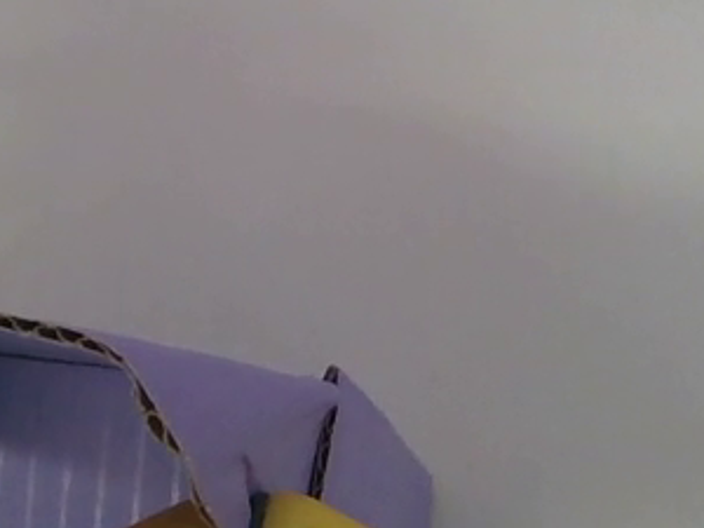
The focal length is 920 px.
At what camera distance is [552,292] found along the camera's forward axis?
0.701ft

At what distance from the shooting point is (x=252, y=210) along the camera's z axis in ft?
0.774

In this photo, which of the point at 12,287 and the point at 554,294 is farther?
the point at 12,287

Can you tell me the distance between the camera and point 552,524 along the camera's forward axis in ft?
0.642

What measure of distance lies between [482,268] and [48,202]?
0.394 feet

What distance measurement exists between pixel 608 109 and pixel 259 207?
0.089 m

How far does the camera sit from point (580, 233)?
218 millimetres

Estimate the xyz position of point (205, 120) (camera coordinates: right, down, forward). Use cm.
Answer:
(-4.1, -4.0, 24.9)

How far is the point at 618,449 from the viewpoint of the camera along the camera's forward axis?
0.199m

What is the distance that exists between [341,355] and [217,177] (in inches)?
2.39

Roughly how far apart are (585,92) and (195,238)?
10.4 cm

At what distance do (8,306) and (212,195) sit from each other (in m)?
0.063

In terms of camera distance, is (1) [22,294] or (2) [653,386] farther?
(1) [22,294]

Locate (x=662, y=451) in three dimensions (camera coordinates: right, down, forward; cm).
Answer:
(6.3, 3.8, 19.7)

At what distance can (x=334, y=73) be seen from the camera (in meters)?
0.247

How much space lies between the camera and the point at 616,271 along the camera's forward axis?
213 mm

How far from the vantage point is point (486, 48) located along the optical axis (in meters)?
0.241

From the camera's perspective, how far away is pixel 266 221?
0.234m

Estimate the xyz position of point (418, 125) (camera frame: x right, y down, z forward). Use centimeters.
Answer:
(1.7, -3.5, 23.6)
